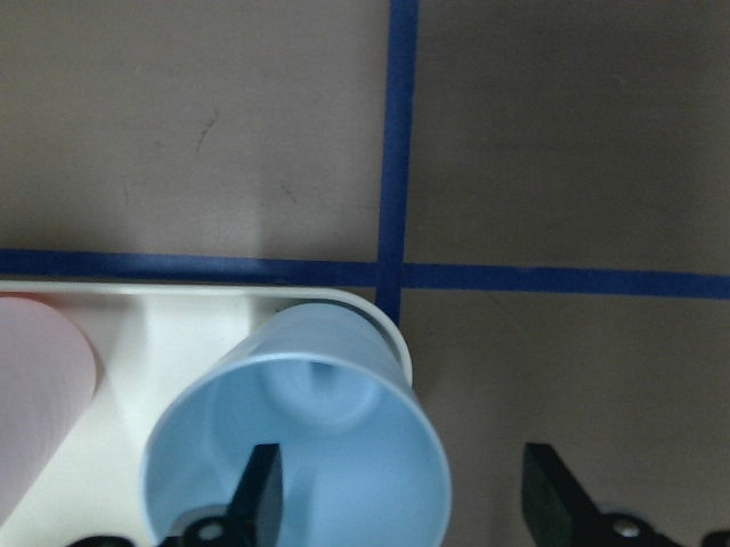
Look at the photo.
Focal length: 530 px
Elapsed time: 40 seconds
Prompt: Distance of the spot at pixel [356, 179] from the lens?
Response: 197 millimetres

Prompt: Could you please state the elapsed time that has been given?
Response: The elapsed time is 40 seconds.

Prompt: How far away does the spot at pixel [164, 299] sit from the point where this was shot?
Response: 204 millimetres

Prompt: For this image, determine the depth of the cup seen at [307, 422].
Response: 214 millimetres

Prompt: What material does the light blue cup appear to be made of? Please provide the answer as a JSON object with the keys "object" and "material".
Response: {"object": "light blue cup", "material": "plastic"}

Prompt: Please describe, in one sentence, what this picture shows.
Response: The picture shows a light blue cup and a partly visible pink object on a white tray, resting on a greyish-brown surface marked with crossing blue lines, with dark gripper fingers at the lower edge.

